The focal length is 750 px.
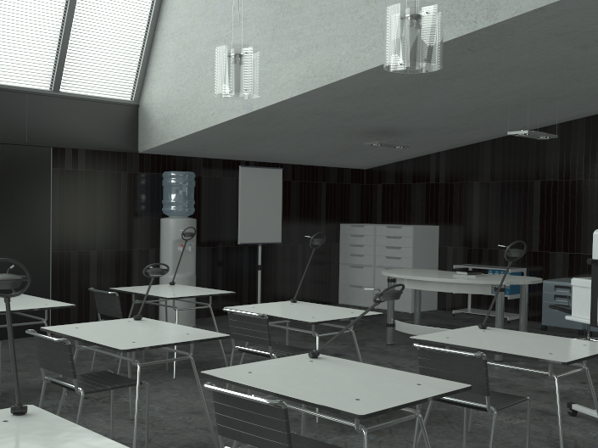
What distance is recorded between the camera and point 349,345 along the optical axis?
7569 millimetres

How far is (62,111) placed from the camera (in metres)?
7.84

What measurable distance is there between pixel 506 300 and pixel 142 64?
212 inches

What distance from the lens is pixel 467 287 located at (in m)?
6.99

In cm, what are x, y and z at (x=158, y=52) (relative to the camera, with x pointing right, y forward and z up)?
(-156, 828, 190)

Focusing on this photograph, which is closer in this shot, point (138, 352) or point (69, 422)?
point (69, 422)

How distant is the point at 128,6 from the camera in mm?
8044

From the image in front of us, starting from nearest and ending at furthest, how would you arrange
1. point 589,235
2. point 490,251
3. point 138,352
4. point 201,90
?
point 138,352 → point 201,90 → point 589,235 → point 490,251

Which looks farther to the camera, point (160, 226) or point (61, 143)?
point (160, 226)

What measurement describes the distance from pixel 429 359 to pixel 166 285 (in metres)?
3.52

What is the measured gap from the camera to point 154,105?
8.30 metres

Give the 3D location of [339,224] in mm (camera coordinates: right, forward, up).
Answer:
(589, 11000, -7)

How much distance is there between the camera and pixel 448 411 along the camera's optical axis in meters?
5.15

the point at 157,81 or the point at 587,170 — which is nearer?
the point at 157,81

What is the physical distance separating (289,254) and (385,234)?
1.34 m

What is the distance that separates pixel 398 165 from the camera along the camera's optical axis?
11.0m

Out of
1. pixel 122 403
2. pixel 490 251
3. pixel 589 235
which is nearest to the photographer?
pixel 122 403

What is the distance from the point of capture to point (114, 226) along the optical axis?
8.30 m

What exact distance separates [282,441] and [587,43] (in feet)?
15.5

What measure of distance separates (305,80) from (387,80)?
2.34 feet

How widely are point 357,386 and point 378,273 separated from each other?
750 centimetres

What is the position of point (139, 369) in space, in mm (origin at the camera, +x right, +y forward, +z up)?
(-830, 3871, -757)

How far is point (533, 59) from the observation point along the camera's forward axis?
6407 millimetres
